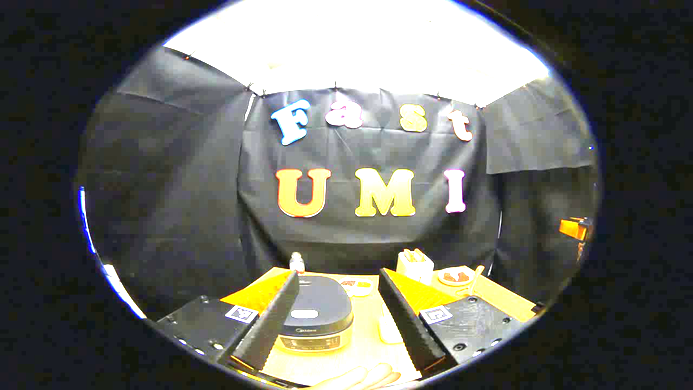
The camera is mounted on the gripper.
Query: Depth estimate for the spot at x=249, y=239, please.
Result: Approximately 0.912 meters
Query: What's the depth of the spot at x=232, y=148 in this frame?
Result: Approximately 0.854 meters
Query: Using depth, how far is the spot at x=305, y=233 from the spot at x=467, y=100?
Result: Approximately 1.634 meters
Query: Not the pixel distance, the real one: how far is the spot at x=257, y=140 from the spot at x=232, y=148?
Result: Approximately 0.171 meters
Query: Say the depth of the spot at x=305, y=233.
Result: Approximately 0.910 meters
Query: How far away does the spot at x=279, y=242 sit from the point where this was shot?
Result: Approximately 0.901 meters
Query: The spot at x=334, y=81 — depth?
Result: Approximately 1.026 meters
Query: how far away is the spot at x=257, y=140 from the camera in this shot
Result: Approximately 0.940 meters
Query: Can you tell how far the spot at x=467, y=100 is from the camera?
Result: Approximately 0.907 meters
